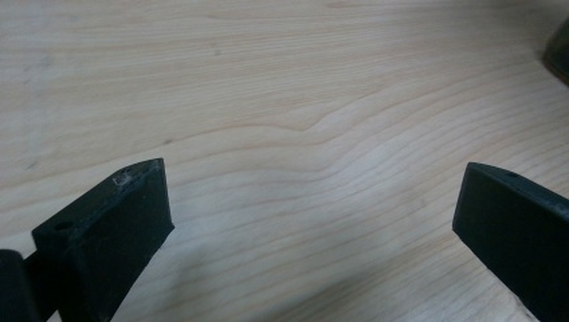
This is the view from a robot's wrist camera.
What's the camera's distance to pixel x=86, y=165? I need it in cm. about 13 centimetres
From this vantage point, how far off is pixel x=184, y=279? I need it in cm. about 11 centimetres
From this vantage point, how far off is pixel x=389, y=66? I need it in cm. about 19 centimetres
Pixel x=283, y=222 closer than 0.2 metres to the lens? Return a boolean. true
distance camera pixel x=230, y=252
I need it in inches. about 4 inches
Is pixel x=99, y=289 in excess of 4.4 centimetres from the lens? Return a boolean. true
